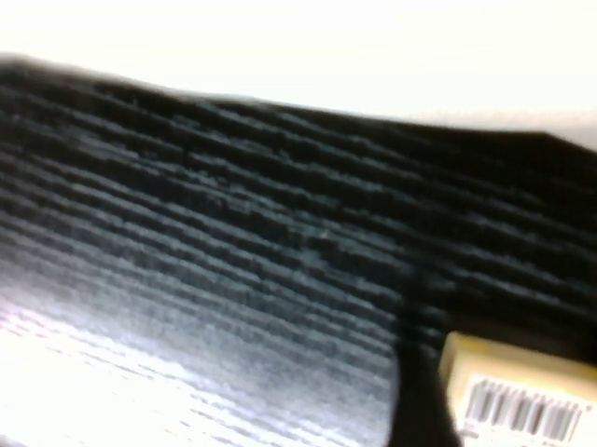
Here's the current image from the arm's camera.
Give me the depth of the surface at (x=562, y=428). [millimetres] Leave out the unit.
114

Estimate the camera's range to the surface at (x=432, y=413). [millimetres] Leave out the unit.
92

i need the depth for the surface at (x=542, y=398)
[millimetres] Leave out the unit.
114

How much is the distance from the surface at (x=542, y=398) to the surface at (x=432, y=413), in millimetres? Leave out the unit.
35

